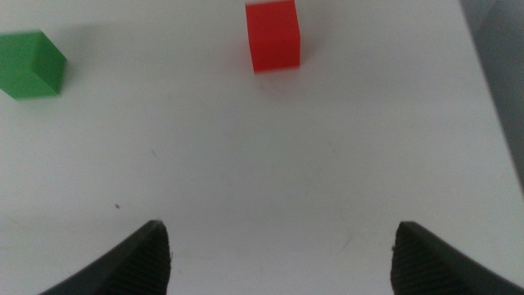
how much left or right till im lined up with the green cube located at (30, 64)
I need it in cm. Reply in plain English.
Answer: The left/right gap between the gripper fingers and the green cube located at (30, 64) measures 23.4 cm to the left.
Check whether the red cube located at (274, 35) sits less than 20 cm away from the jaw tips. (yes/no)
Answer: No
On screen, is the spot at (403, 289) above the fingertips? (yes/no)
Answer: No.
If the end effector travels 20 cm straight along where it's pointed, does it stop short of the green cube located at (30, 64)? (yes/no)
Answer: Yes
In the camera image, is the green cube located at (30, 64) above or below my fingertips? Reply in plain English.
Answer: In the camera image, the green cube located at (30, 64) is above the fingertips.
